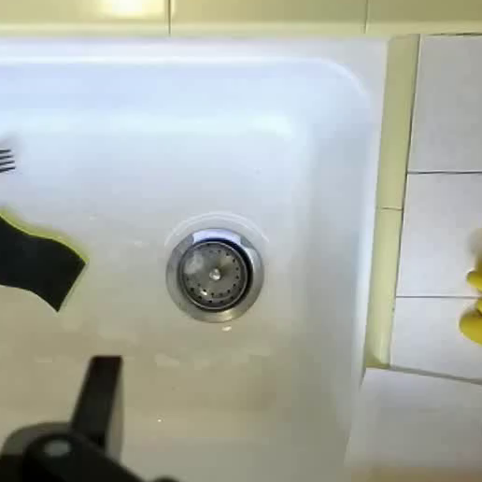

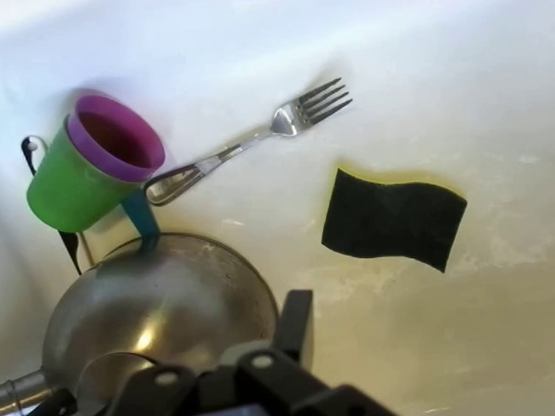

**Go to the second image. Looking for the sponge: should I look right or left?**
right

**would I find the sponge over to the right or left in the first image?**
left

